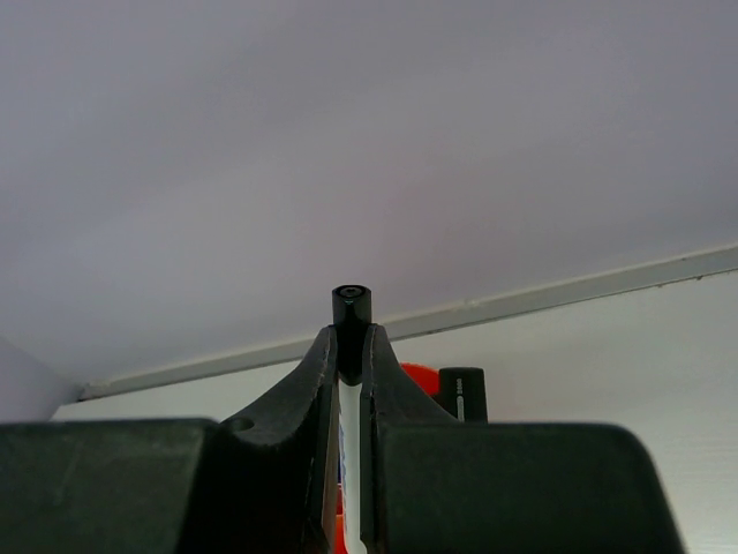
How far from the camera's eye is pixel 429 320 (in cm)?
47.4

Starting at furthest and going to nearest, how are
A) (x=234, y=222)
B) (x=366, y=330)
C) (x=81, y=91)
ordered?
(x=234, y=222)
(x=81, y=91)
(x=366, y=330)

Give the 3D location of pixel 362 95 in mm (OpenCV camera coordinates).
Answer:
(-6, -132, 325)

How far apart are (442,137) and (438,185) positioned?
42 mm

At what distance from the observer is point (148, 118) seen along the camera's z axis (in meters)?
0.354

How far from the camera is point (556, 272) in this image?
0.420 m

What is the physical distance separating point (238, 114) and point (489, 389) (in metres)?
0.293

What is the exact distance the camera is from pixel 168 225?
43.5cm

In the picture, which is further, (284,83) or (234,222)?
(234,222)

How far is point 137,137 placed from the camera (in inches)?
14.45

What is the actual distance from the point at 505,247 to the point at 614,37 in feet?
0.588

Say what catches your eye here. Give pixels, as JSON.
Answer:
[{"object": "white pen", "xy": [349, 443]}]

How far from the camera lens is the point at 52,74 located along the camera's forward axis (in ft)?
1.099

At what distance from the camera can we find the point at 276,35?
29.9 centimetres

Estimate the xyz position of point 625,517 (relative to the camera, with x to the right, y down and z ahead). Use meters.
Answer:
(0.017, 0.016, 0.030)

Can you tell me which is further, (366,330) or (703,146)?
(703,146)

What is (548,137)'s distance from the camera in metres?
0.331

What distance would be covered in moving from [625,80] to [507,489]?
0.342 metres
